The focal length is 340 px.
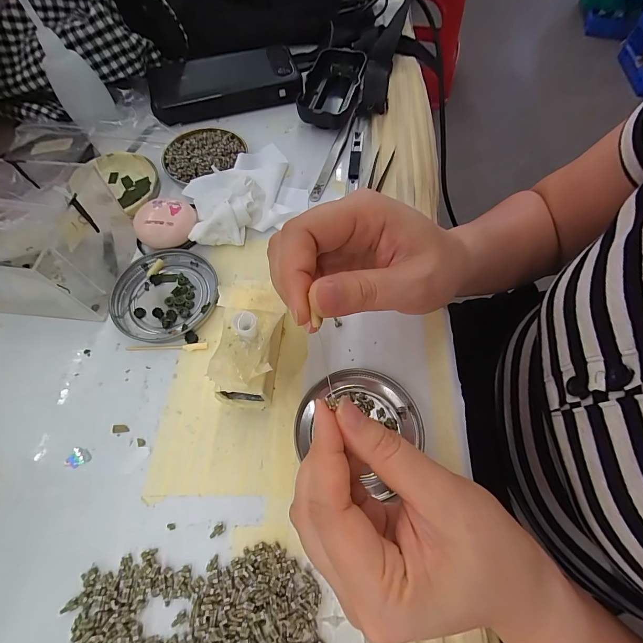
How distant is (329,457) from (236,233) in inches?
8.05

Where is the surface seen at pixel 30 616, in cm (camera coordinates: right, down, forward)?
(-15.7, 15.9, 18.3)

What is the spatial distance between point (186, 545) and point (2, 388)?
173 millimetres

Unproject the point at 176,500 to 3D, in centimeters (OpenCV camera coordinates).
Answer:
(-8.8, 10.8, 20.6)

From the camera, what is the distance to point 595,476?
0.620 ft

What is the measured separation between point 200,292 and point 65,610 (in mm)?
201

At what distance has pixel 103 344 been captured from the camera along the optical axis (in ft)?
0.821

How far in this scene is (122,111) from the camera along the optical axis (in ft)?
1.155

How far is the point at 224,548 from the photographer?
0.194 metres

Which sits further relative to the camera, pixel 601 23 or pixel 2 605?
pixel 601 23

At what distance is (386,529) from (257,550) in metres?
0.078

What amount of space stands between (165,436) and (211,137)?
275 millimetres

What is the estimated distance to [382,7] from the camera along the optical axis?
1.403 ft

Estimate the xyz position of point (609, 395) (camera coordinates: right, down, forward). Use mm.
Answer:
(163, 42, 192)

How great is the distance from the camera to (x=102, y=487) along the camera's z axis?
210 mm

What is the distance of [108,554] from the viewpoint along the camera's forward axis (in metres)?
0.194

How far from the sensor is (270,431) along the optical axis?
0.222 metres

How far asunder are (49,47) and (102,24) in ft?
0.168

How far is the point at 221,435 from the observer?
0.727ft

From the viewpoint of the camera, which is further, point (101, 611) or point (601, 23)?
point (601, 23)

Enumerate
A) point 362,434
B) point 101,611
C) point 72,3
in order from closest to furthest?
1. point 362,434
2. point 101,611
3. point 72,3

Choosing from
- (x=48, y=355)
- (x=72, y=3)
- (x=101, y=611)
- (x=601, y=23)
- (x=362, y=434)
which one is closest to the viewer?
(x=362, y=434)

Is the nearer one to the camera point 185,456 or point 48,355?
point 185,456
